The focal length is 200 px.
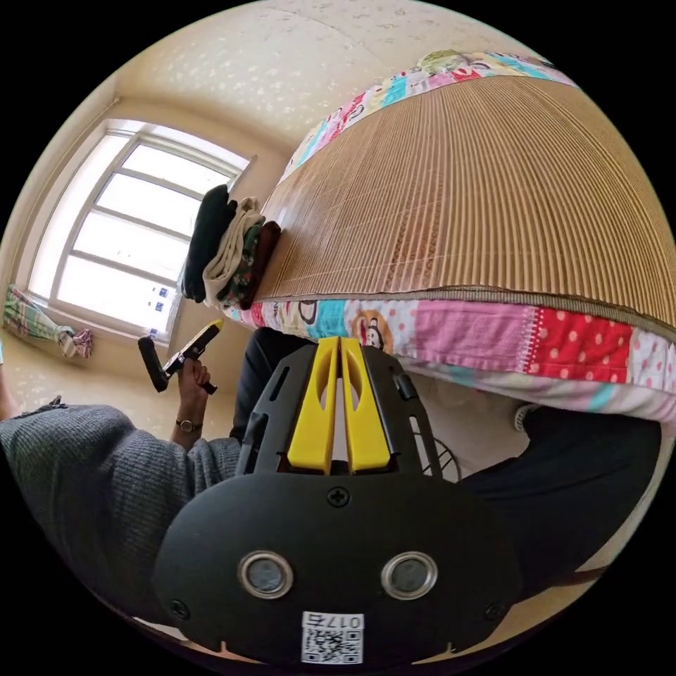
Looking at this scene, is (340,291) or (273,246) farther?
(273,246)

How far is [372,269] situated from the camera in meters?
0.252

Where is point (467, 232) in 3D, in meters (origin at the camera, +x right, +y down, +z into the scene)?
(0.136, -0.119, 0.164)

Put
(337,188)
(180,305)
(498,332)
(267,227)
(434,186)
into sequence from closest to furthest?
(498,332) < (434,186) < (337,188) < (267,227) < (180,305)

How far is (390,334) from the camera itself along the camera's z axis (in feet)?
0.739

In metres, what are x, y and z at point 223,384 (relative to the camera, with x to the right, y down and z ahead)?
(-1.012, 0.340, 1.559)

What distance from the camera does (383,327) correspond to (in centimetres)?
23.2

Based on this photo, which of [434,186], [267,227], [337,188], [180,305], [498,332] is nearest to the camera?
[498,332]

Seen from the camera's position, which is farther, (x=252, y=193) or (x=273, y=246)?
(x=252, y=193)

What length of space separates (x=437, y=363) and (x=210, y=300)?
26.05 inches

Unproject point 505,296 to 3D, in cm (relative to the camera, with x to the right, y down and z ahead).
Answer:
(14.0, -4.1, 12.8)

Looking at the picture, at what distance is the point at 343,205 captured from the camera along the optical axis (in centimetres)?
35.5

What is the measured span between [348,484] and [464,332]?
16.8 cm

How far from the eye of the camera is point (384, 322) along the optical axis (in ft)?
0.752

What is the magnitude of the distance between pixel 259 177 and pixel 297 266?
173.2 cm

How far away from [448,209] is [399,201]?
0.092 metres

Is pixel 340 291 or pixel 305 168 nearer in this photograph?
pixel 340 291

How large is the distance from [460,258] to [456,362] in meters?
0.104

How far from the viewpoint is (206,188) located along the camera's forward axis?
3.942ft

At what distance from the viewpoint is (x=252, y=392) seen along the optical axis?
436 millimetres

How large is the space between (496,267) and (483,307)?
0.041 metres

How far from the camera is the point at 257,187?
1.355m

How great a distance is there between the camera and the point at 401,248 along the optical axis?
0.735 feet
